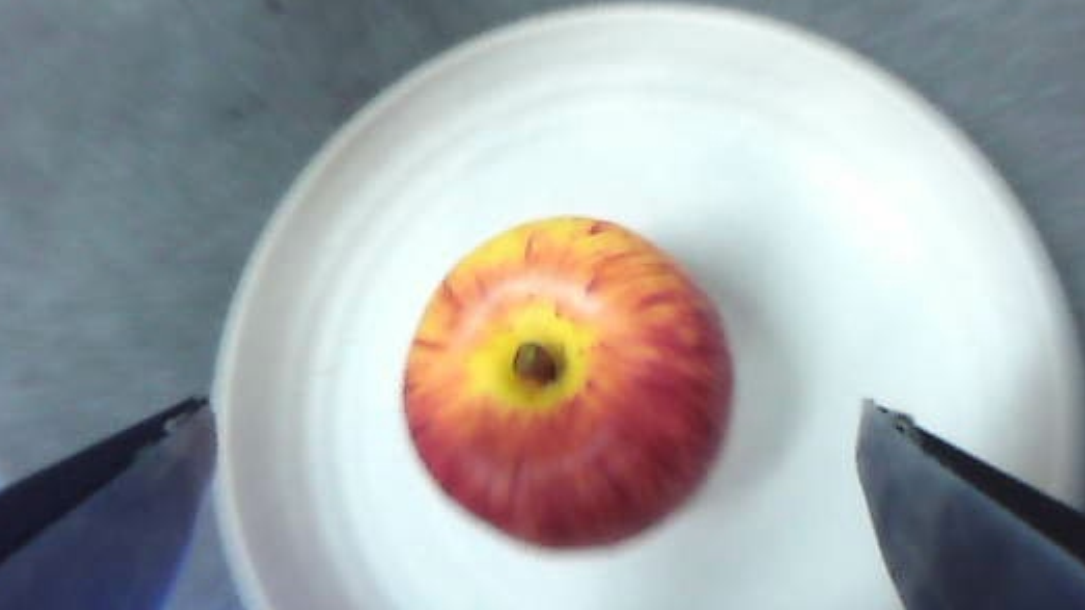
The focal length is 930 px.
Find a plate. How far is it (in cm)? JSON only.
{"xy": [874, 227], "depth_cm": 24.1}
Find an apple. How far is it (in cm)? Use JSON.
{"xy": [567, 374], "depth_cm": 17.8}
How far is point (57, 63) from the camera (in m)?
0.30
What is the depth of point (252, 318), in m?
0.24
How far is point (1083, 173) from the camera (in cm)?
25.0
